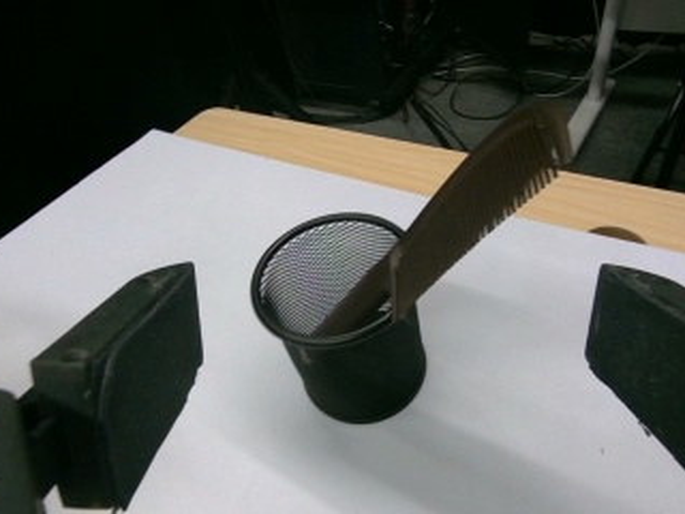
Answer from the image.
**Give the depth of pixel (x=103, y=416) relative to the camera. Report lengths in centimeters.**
Somewhere near 6.3 centimeters.

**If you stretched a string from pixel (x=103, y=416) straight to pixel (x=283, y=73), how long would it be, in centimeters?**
~165.7 centimeters

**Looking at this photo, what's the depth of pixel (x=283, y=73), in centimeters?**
Its depth is about 158.0 centimeters.

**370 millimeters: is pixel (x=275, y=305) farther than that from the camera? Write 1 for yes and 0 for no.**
0

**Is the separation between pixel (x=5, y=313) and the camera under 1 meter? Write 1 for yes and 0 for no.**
1

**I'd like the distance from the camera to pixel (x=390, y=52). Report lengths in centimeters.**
Pixel (x=390, y=52) sits about 165.7 centimeters away.

